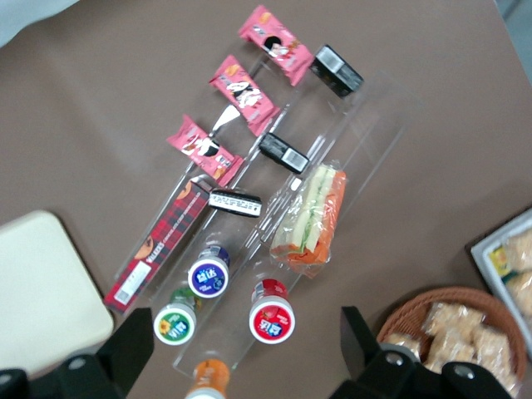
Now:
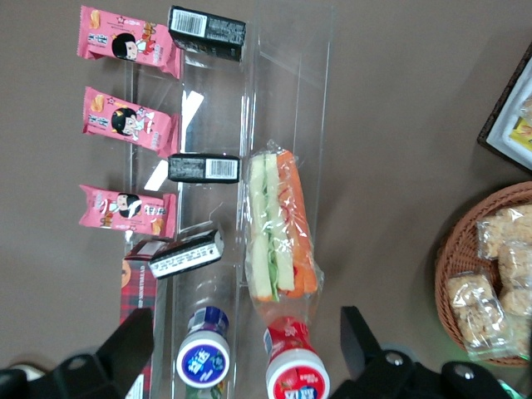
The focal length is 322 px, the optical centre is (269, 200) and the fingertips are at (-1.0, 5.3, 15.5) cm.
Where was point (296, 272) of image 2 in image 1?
[318, 244]
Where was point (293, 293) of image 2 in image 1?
[310, 255]
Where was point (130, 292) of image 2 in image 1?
[180, 205]
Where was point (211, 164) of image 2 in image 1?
[290, 152]
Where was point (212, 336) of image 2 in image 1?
[224, 264]
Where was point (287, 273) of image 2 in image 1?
[313, 241]
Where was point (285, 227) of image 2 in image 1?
[323, 216]
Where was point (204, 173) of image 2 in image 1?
[282, 155]
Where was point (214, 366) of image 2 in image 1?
[213, 285]
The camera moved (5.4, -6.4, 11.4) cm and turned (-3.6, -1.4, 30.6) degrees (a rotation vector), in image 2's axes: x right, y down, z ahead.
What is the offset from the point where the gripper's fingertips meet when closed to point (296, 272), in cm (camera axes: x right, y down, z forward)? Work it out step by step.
In image 1: (318, 244)
Lens distortion: small
Without the rotation = (318, 244) rotated by (3.6, 1.4, -30.6) degrees = (336, 192)
Parallax in y = 192 − 272 = -80 px
Pixels from centre = 192 − 200 = -8 px
Depth = (focal length × move down − pixels from centre × move ahead) / parallax = (322 × (-6.4) − (-8) × 11.4) / (-80) = (-2060.8 − (-91.2)) / (-80) = -1969.6 / (-80) = 24.6 cm
Right of the camera = (x − centre x) × depth / focal length = (296 − 269) × 24.6 / 322 = 2.1 cm
Down from the camera = (y − centre y) × depth / focal length = (272 − 200) × 24.6 / 322 = 5.5 cm
From the fingertips = (right, down, depth) − fingertips = (2.1, 5.5, 24.6) − (-1.0, 5.3, 15.5) = (3.1, 0.2, 9.1) cm
If I closed now, would that point be between the fingertips? no
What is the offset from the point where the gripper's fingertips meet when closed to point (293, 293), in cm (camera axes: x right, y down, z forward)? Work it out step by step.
In image 1: (310, 255)
Lens distortion: small
Without the rotation = (310, 255) rotated by (3.6, 1.4, -30.6) degrees = (334, 205)
Parallax in y = 205 − 293 = -88 px
Pixels from centre = 205 − 200 = 5 px
Depth = (focal length × move down − pixels from centre × move ahead) / parallax = (322 × (-6.4) − 5 × 11.4) / (-88) = (-2060.8 − 57) / (-88) = -2117.8 / (-88) = 24.1 cm
Right of the camera = (x − centre x) × depth / focal length = (293 − 269) × 24.1 / 322 = 1.8 cm
Down from the camera = (y − centre y) × depth / focal length = (293 − 200) × 24.1 / 322 = 7.0 cm
From the fingertips = (right, down, depth) − fingertips = (1.8, 7.0, 24.1) − (-1.0, 5.3, 15.5) = (2.8, 1.7, 8.6) cm
If I closed now, would that point be between the fingertips? no
